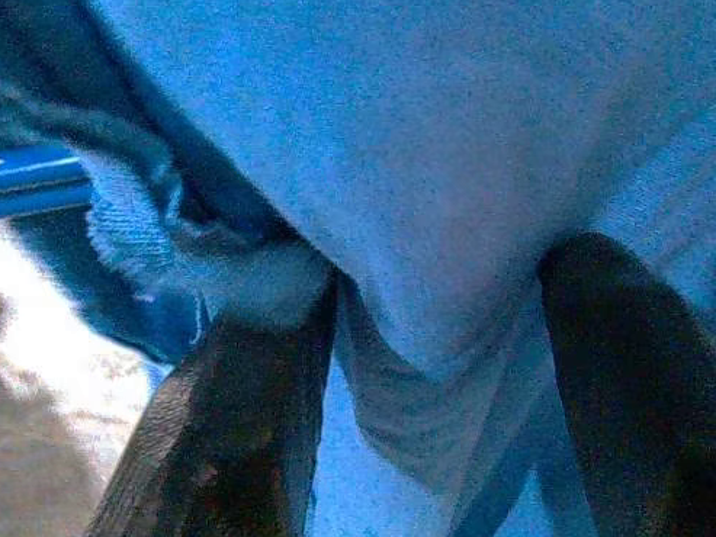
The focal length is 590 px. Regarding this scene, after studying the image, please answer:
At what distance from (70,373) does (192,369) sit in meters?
0.862

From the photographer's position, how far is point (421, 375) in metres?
0.100

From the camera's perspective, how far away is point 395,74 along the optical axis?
0.209 feet

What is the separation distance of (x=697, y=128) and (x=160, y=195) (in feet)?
0.247

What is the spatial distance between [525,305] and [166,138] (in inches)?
2.30

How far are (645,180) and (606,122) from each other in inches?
0.69

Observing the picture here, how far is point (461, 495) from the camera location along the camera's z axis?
0.137m

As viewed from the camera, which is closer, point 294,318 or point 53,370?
point 294,318

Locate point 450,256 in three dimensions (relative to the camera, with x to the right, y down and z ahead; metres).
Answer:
(0.012, -0.002, 0.076)

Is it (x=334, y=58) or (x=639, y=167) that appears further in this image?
(x=639, y=167)

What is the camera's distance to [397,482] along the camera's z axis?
124mm

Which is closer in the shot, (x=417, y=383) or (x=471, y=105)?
(x=471, y=105)

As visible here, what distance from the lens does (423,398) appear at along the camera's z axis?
10.6cm

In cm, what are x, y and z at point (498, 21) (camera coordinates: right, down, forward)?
(1.6, -2.8, 6.4)

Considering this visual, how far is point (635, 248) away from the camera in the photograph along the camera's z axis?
0.099 meters

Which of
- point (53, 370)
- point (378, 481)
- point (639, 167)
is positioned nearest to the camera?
point (639, 167)

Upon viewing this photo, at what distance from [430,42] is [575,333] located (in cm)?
4.3

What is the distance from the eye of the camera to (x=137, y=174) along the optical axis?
0.241ft

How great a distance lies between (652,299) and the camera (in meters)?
0.072

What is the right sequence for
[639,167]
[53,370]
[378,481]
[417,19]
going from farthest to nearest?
[53,370] > [378,481] > [639,167] > [417,19]

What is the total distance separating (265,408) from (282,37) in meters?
0.041

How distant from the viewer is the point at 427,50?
0.209 ft

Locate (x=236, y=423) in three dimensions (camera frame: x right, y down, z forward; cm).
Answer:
(-1.2, 1.6, 6.2)
